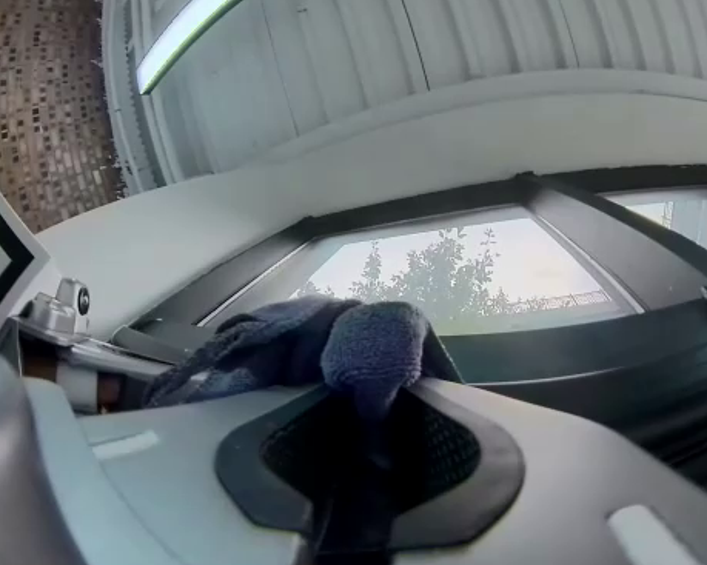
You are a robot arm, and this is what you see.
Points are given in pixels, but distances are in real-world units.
The spot at pixel (x=530, y=74) lies at a distance from the spot at pixel (x=193, y=119) of about 204.8 cm.
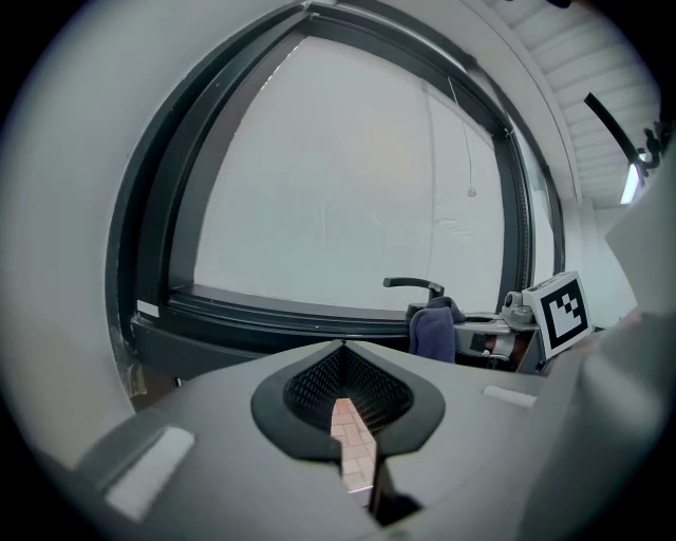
The spot at pixel (x=252, y=259) lies at a distance from the spot at pixel (x=345, y=266) of about 14.2 cm.
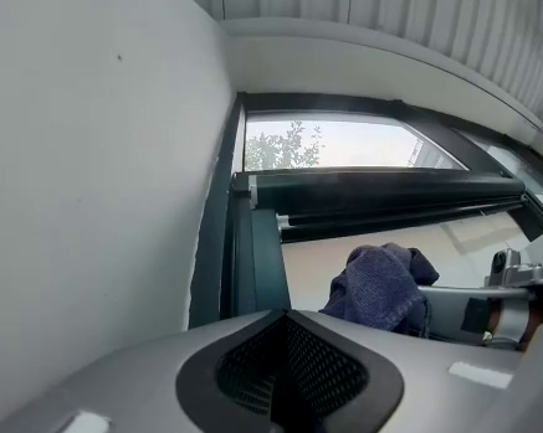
The spot at pixel (x=297, y=66) lies at a distance from the spot at pixel (x=257, y=228) of about 97.7 cm.
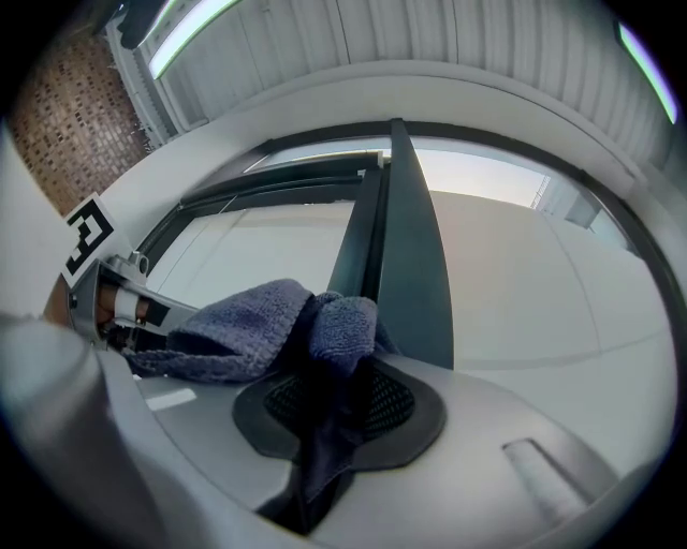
The spot at pixel (x=360, y=136) lies at a distance from the spot at pixel (x=360, y=173) of about 87.8 cm.
